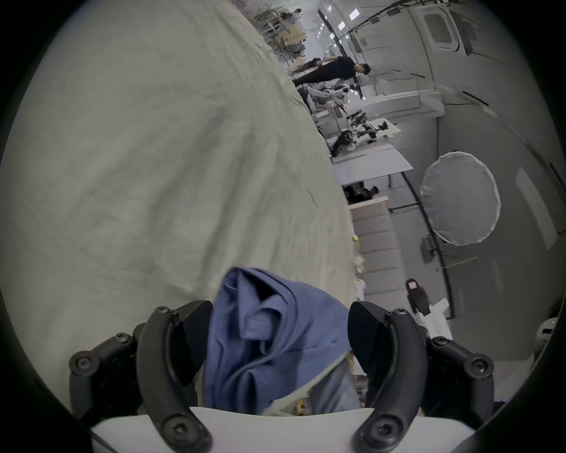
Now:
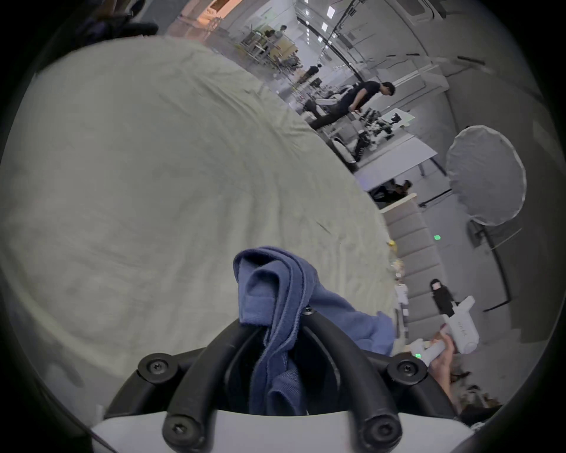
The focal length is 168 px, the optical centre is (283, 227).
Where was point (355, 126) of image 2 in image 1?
[340, 123]
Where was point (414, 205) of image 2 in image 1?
[383, 208]
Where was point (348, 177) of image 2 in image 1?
[330, 163]
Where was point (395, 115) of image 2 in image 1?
[383, 123]
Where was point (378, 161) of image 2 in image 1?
[353, 161]
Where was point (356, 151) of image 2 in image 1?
[334, 146]
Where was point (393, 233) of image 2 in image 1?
[357, 230]
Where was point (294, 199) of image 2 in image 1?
[290, 154]
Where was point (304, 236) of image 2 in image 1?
[296, 198]
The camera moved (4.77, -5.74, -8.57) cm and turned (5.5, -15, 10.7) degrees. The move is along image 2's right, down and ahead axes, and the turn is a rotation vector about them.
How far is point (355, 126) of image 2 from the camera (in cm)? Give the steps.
Match in image 1: (340, 123)
Lens distortion: too large to triangulate
Depth by eye: about 329.4 cm
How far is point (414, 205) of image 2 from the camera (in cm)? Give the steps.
Match in image 1: (383, 208)
Lens distortion: too large to triangulate
Depth by eye: about 112.7 cm
